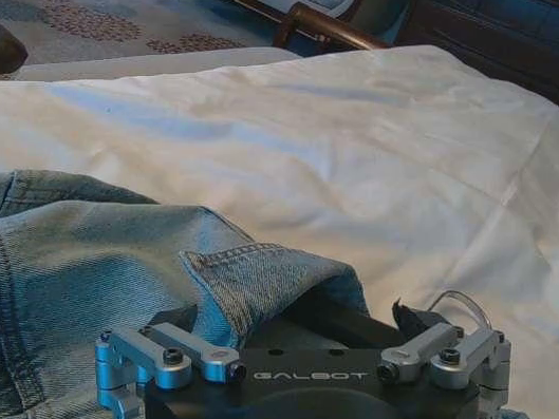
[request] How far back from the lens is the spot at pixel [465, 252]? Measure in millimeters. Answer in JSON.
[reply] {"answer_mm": 442}
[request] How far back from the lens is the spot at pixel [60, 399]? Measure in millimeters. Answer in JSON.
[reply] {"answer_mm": 202}
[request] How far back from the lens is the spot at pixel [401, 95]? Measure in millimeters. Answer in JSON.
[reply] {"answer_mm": 844}
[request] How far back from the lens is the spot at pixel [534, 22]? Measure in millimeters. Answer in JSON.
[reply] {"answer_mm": 2358}
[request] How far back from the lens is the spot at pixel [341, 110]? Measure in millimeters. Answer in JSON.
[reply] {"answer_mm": 683}
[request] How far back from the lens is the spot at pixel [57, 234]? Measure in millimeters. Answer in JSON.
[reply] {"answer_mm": 254}
